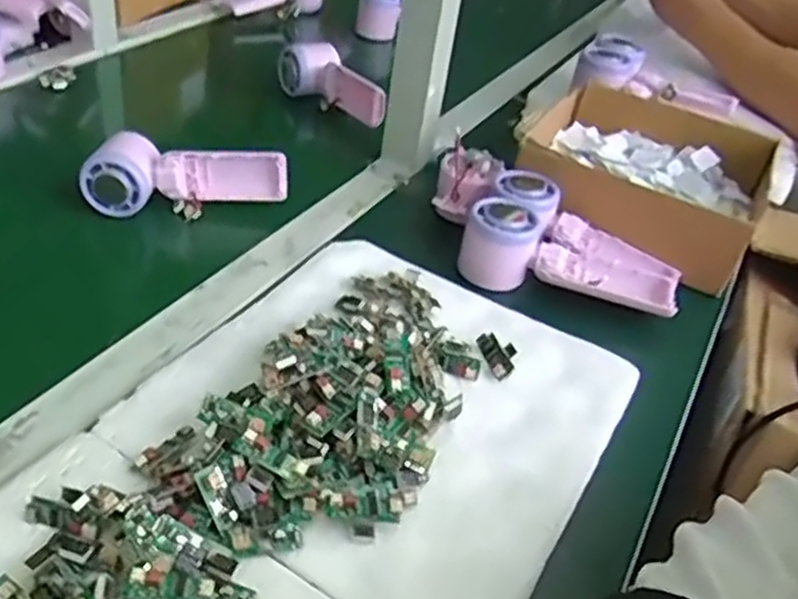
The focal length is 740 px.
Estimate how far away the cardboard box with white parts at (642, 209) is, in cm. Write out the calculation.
Endpoints: (521, 141), (753, 234)
True span ≈ 23.4 cm
Apparent span = √((753 - 521)² + (234 - 141)²) = 250 px
Depth = focal length × true span / apparent span = 740 × 23.4 / 250 = 69.3 cm
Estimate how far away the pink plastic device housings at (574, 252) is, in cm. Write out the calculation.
Endpoints: (492, 187), (674, 316)
True span ≈ 18.0 cm
Apparent span = √((674 - 492)² + (316 - 187)²) = 223 px
Depth = focal length × true span / apparent span = 740 × 18.0 / 223 = 59.7 cm
